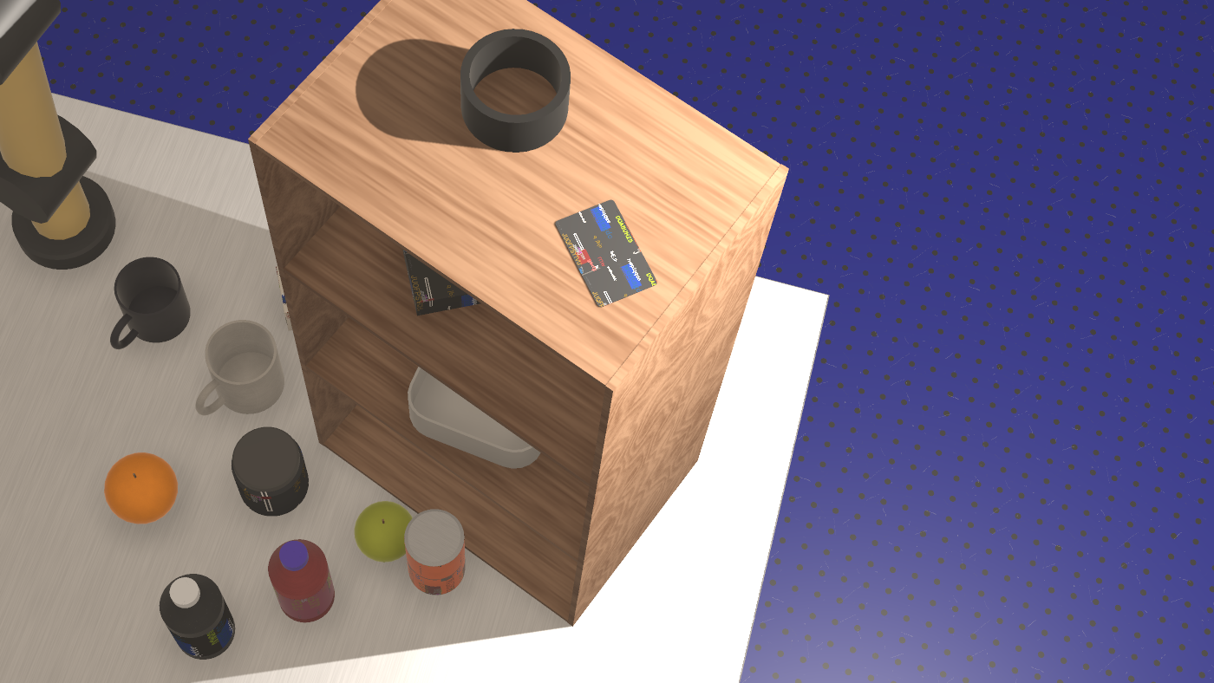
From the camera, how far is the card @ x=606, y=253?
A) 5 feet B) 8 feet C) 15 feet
A
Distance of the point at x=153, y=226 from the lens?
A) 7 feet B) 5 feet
A
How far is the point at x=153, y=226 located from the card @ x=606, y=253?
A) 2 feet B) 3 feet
B
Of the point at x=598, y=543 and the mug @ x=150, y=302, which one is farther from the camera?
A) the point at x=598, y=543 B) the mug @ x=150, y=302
B
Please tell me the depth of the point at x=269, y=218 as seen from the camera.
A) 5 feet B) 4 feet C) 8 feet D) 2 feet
A
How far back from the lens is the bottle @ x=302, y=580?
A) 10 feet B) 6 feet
B
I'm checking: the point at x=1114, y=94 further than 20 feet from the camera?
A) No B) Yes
A
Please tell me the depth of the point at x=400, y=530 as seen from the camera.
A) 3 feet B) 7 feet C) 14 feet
B
